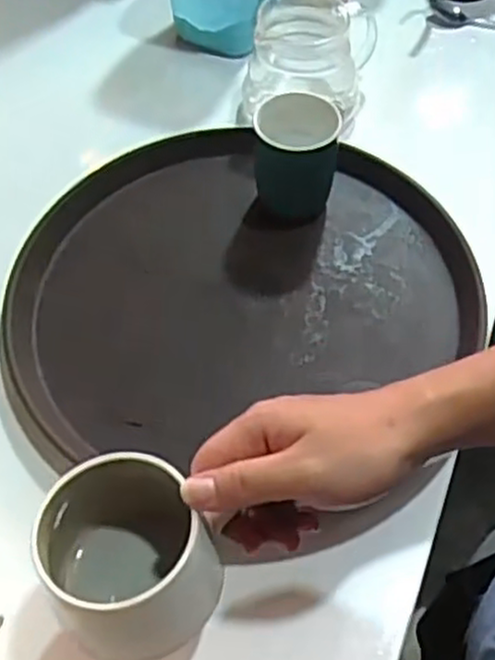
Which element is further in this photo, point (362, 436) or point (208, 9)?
point (208, 9)

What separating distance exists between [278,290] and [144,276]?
0.11 meters

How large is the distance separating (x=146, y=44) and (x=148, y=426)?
0.42 meters

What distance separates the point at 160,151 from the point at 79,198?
0.257 feet

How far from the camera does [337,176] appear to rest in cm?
61.6

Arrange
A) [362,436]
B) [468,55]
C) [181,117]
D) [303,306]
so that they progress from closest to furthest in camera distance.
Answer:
[362,436] → [303,306] → [181,117] → [468,55]

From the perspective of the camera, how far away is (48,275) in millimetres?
573

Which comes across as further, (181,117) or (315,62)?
(181,117)

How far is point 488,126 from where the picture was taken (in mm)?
929

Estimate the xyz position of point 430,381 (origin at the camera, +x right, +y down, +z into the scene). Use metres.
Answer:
(0.094, 0.026, 0.370)

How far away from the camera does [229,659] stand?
0.43m

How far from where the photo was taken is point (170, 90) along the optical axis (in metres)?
0.73

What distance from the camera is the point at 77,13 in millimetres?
791

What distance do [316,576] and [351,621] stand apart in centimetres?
3.3

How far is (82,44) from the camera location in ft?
2.48

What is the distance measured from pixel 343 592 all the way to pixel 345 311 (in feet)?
0.67

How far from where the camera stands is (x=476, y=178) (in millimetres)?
1014

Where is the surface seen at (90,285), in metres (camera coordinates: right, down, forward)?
(-0.119, -0.034, 0.576)

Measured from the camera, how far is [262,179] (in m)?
0.60

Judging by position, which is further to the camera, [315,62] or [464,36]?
[464,36]

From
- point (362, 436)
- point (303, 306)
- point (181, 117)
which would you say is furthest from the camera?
point (181, 117)

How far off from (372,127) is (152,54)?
1.013ft

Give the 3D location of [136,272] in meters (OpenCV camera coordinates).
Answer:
(-0.085, -0.045, 0.583)
